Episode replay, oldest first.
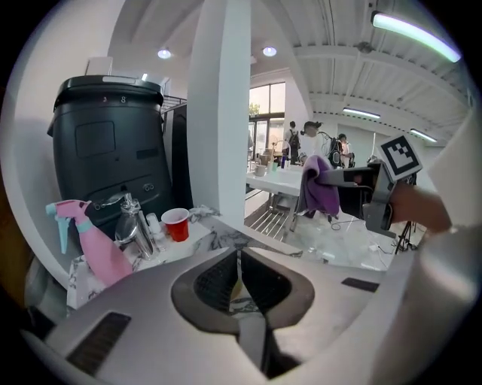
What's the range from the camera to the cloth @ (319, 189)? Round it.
~19 cm.
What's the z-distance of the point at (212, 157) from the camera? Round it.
~44 cm.
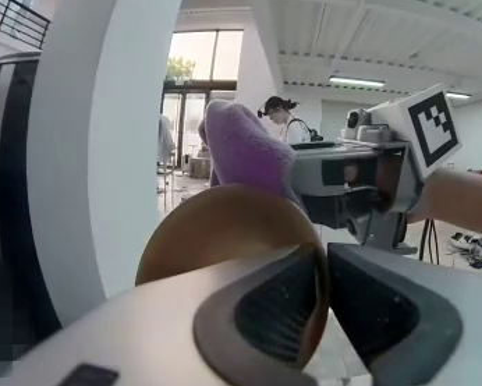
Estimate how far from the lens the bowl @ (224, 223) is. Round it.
~14 cm.
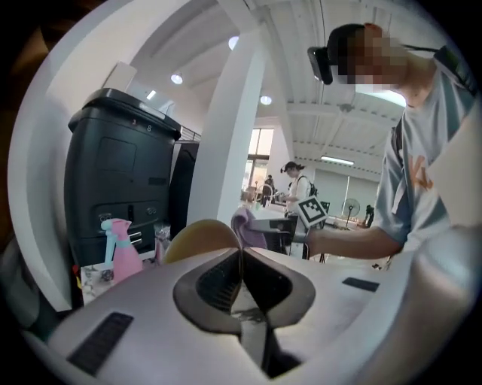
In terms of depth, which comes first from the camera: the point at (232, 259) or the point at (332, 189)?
The point at (232, 259).
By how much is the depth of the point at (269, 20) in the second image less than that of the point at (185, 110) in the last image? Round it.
238 cm.
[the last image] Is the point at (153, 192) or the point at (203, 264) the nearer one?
The point at (203, 264).
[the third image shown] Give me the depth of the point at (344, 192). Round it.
~383 cm.
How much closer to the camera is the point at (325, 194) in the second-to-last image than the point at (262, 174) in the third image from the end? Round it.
83 cm.
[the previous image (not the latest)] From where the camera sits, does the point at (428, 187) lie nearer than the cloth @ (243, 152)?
No.
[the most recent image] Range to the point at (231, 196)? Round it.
~63 cm.
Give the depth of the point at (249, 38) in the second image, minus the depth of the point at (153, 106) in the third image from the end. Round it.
389 cm.
